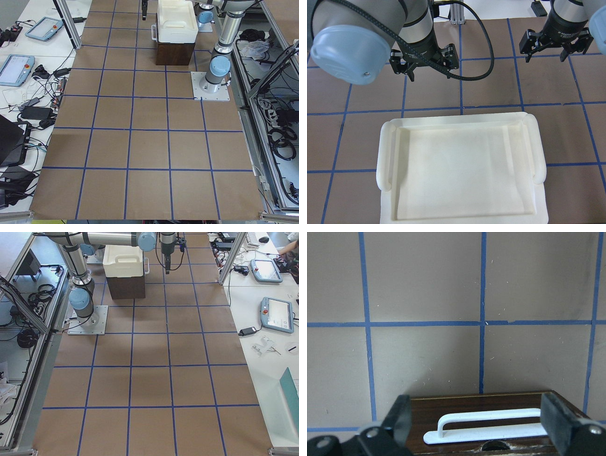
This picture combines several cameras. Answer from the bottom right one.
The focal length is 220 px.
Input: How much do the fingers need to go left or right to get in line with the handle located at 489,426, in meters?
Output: Right: 0.033 m
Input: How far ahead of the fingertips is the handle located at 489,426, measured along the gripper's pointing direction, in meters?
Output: 0.184 m
